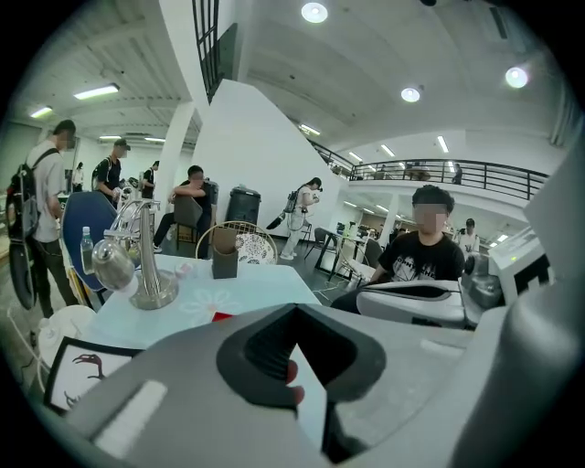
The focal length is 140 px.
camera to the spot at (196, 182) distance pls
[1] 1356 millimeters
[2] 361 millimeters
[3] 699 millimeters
1
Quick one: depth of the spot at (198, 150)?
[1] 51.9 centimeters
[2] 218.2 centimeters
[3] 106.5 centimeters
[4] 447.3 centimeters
2
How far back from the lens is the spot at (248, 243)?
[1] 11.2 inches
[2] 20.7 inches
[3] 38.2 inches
3
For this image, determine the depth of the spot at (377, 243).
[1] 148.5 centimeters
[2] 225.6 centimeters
1
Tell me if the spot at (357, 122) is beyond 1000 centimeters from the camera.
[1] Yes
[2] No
2
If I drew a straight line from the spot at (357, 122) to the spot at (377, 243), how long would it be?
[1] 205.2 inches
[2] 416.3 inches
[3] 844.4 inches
1
